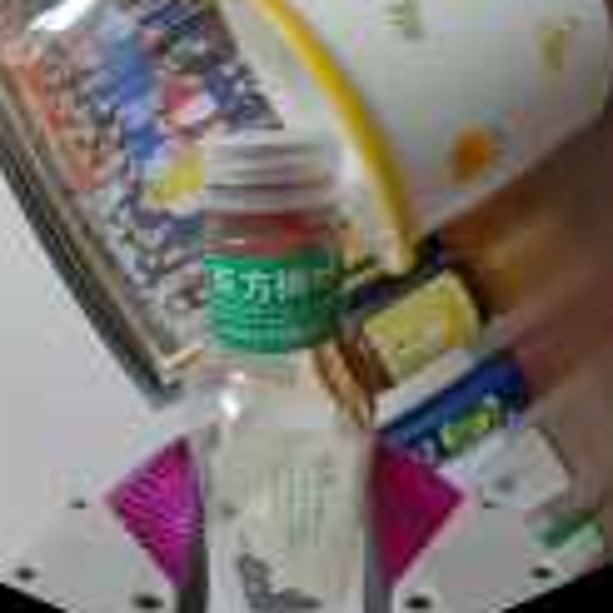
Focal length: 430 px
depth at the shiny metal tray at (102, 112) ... 36.7cm
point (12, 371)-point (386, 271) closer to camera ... point (386, 271)
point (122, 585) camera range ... 6.6cm
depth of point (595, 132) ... 11.7cm
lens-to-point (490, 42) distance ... 7.2cm
